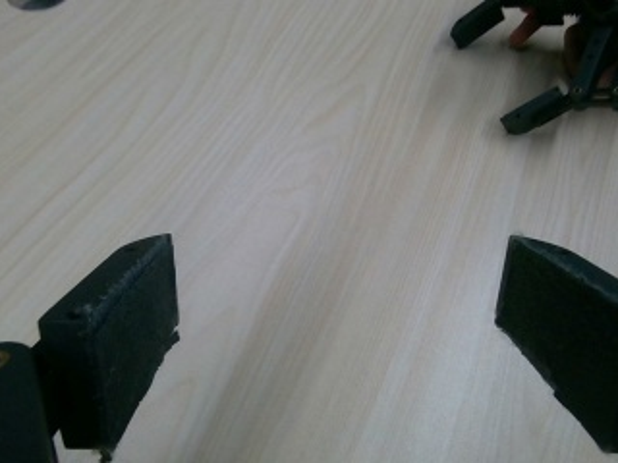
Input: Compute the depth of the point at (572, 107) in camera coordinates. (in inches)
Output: 11.1
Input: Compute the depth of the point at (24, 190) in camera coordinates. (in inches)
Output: 10.0
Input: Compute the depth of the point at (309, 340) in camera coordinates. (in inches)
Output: 8.9
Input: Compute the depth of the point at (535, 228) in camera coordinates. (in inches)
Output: 10.9
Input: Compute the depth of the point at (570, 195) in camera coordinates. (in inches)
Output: 11.5
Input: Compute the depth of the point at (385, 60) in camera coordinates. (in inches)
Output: 13.4
